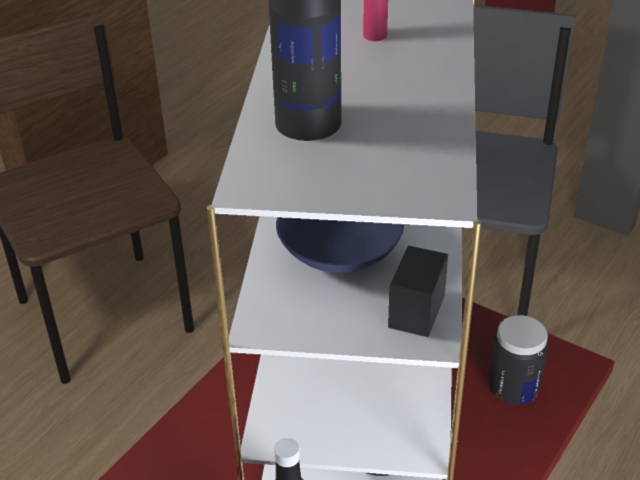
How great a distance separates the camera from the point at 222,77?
403.4 centimetres

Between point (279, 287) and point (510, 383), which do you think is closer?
point (279, 287)

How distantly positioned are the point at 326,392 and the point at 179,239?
1391 millimetres

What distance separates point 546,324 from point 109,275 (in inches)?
53.04

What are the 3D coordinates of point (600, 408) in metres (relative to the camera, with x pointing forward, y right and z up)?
(2.650, 0.752, -0.452)

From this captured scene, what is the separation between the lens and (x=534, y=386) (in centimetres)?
158.5

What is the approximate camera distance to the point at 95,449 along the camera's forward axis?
2.57 metres

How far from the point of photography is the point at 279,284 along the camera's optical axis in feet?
4.02

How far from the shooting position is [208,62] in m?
4.13

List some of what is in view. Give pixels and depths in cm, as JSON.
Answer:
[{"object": "jar", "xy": [518, 360], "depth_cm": 153.8}]

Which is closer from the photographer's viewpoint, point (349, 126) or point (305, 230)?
point (349, 126)

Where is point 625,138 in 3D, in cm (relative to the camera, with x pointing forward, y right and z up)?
(301.1, 93.1, 30.9)

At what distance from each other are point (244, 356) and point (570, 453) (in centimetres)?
118.8

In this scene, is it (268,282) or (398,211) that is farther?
(268,282)

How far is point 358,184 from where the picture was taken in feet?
3.41

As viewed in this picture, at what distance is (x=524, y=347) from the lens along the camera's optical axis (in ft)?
5.01

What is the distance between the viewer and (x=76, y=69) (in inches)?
105.44

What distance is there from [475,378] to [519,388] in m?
0.10
